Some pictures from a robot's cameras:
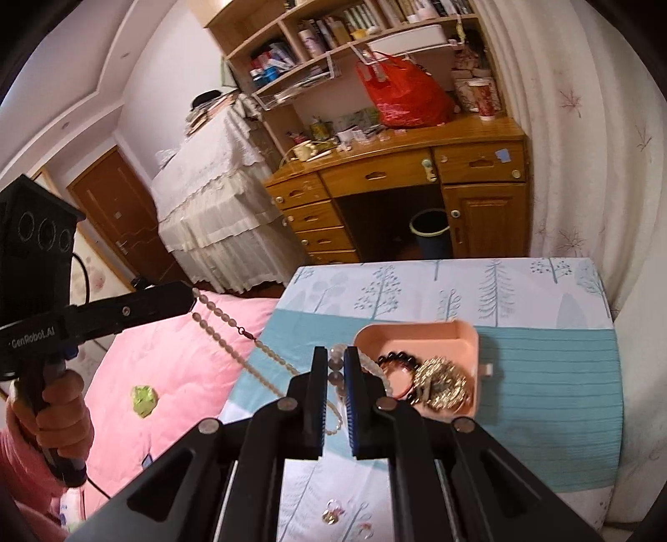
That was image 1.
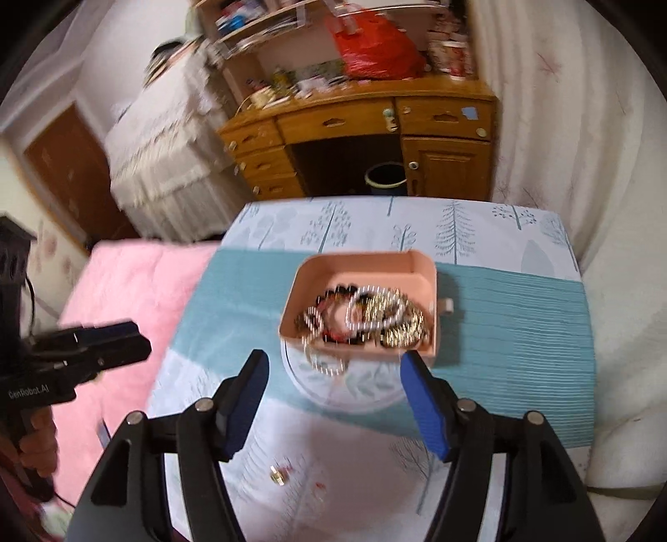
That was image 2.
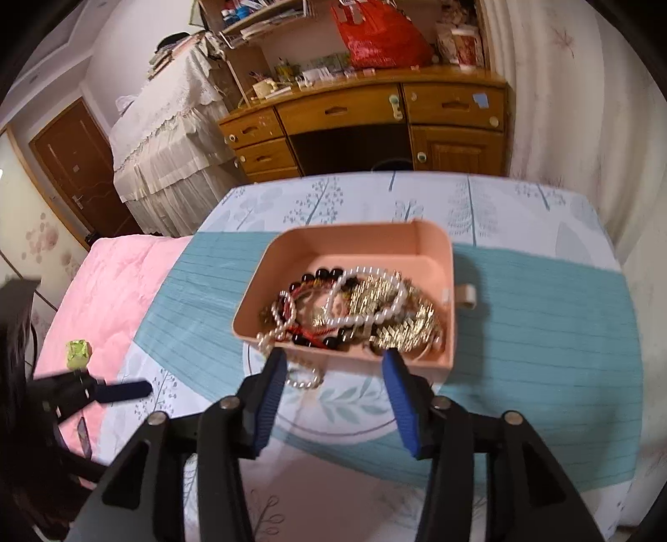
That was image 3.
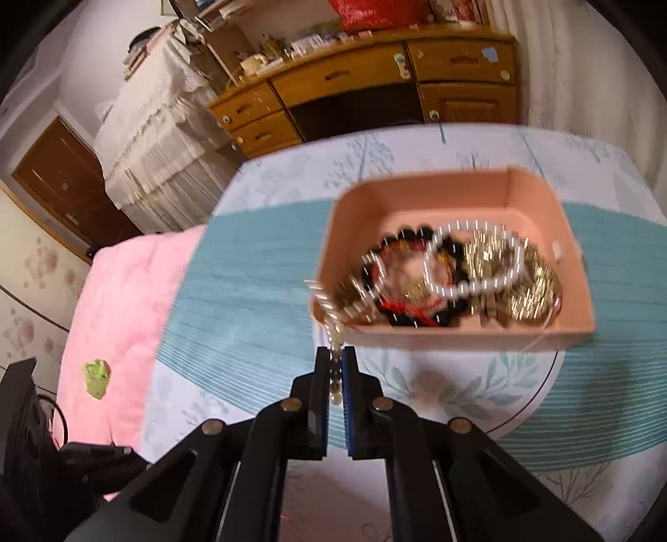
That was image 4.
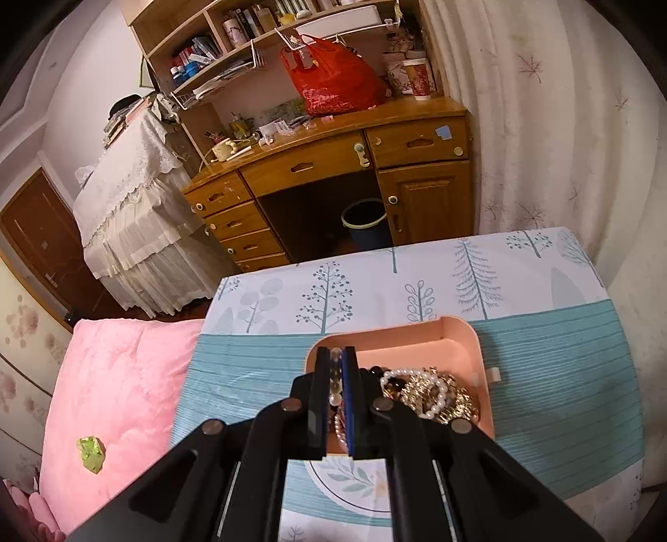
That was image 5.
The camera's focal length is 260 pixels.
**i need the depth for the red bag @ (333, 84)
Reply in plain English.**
The camera is separated from the red bag @ (333, 84) by 67.1 cm.

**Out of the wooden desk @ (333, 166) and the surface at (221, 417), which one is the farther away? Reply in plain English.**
In terms of distance to the camera, between the wooden desk @ (333, 166) and the surface at (221, 417) the larger belongs to the wooden desk @ (333, 166).

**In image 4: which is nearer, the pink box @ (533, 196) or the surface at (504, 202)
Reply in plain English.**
Comparing the pink box @ (533, 196) with the surface at (504, 202), the nearer to the camera is the pink box @ (533, 196).

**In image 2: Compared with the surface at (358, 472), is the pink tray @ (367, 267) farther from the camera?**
Yes.

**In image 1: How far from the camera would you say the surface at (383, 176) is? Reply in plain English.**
The depth at the surface at (383, 176) is 91.4 cm.

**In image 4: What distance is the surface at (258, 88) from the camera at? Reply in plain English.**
From where the picture was taken, the surface at (258, 88) is about 70.8 cm away.

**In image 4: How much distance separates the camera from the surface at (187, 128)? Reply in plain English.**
Relative to the camera, the surface at (187, 128) sits at a depth of 85.0 cm.

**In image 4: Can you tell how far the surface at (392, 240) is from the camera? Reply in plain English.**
The distance from the camera to the surface at (392, 240) comes out to 19.5 cm.

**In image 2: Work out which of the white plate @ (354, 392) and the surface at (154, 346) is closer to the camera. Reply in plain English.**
In the depth comparison of the white plate @ (354, 392) and the surface at (154, 346), the closer one is the white plate @ (354, 392).

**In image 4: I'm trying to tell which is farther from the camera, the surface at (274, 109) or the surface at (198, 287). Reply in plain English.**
Of the surface at (274, 109) and the surface at (198, 287), the camera is farther from the surface at (274, 109).

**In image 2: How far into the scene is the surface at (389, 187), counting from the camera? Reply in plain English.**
In camera coordinates, the surface at (389, 187) has a depth of 111.0 cm.

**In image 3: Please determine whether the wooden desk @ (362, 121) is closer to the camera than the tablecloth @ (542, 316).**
No.

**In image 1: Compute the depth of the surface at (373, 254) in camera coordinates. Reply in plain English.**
Seen from the camera, the surface at (373, 254) lies at a depth of 143.8 cm.

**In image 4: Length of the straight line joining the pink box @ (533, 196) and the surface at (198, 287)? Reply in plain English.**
The distance from the pink box @ (533, 196) to the surface at (198, 287) is 36.4 cm.

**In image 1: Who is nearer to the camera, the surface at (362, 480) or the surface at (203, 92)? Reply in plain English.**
In the comparison between the surface at (362, 480) and the surface at (203, 92), the closer to the camera is the surface at (362, 480).

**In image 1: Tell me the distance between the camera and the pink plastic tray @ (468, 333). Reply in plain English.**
The pink plastic tray @ (468, 333) lies at roughly 30.3 cm from the camera.

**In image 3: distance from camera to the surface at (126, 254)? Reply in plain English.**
The surface at (126, 254) is at a depth of 81.4 cm.

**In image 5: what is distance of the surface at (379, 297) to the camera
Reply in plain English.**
Measured from the camera, the surface at (379, 297) is 33.5 cm away.

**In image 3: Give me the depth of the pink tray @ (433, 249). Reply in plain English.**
The depth of the pink tray @ (433, 249) is 22.4 cm.

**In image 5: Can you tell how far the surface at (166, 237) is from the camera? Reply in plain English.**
Looking through the camera, the surface at (166, 237) is about 104.2 cm away.

